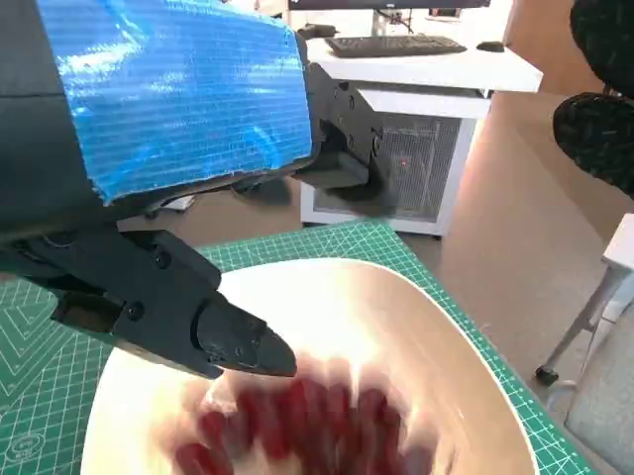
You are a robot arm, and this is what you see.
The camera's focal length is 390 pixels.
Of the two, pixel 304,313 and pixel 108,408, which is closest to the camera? Of pixel 304,313 and pixel 108,408, nearest the camera position is pixel 108,408.
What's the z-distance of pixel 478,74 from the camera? Relative to the camera, pixel 478,74 sits at a depth of 113.6 centimeters.
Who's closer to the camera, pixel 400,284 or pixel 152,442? In this photo, of pixel 400,284 and pixel 152,442, the one closer to the camera is pixel 152,442.
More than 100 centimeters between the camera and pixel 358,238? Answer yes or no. No.
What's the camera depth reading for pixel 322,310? Seen from the camera, pixel 322,310 lies at a depth of 33.4 centimeters.
